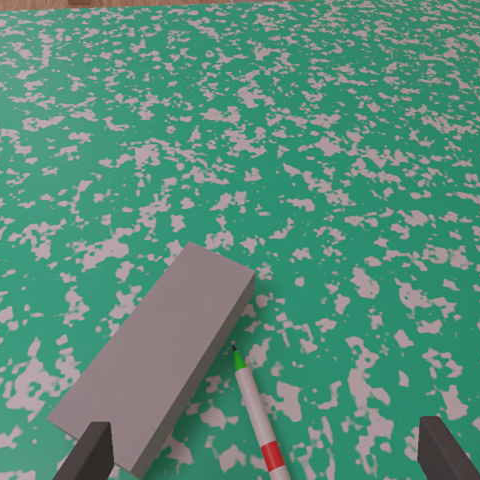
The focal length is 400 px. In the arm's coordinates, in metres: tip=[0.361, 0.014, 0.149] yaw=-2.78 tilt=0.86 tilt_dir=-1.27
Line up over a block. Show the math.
Block: pixel (158, 356)
Where the gripper would land, going straight down: (255, 475)
Gap right in the image ≈ -0.046 m
Gap up in the image ≈ 0.043 m
Image right, in the arm's axes = (cos(yaw), sin(yaw)) = (cos(-2.78), sin(-2.78)) = (-0.935, -0.354)
Image up, in the arm's axes = (-sin(yaw), cos(yaw)) = (0.354, -0.935)
Move = gap right × image right + gap up × image up = -0.046 × (-0.935, -0.354) + 0.043 × (0.354, -0.935) = (0.058, -0.024) m
Goal = tip + move = (0.361, 0.014) + (0.058, -0.024) = (0.419, -0.010) m
Distance to move = √(0.058² + (-0.024)²) = 0.063 m
Lined up to begin with (within 0.02 m)? 0.063 ≥ 0.02, so no
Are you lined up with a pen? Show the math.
Pen: pixel (260, 420)
Where the gripper would land, going straight down: (255, 475)
Gap right in the image ≈ 0.001 m
Gap up in the image ≈ 0.021 m
Image right, in the arm's axes = (cos(yaw), sin(yaw)) = (cos(-2.78), sin(-2.78)) = (-0.935, -0.354)
Image up, in the arm's axes = (-sin(yaw), cos(yaw)) = (0.354, -0.935)
Move = gap right × image right + gap up × image up = 0.001 × (-0.935, -0.354) + 0.021 × (0.354, -0.935) = (0.006, -0.020) m
Goal = tip + move = (0.361, 0.014) + (0.006, -0.020) = (0.367, -0.006) m
Distance to move = √(0.006² + (-0.020)²) = 0.021 m
Lined up (within 0.02 m)? 0.021 ≥ 0.02, so no
